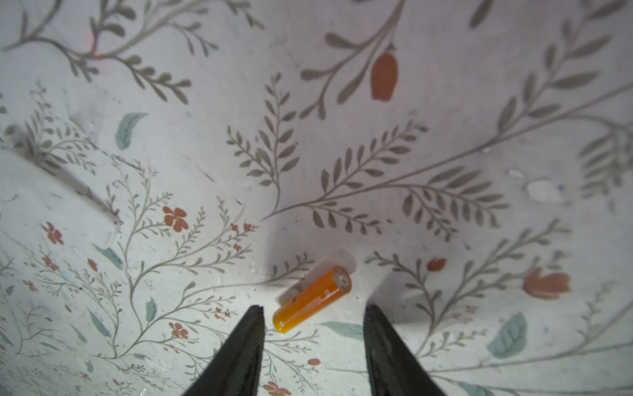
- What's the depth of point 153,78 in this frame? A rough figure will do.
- 3 inches
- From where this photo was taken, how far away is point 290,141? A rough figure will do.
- 3 inches
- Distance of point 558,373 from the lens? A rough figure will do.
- 3 inches
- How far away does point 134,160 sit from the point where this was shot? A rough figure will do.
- 4 inches
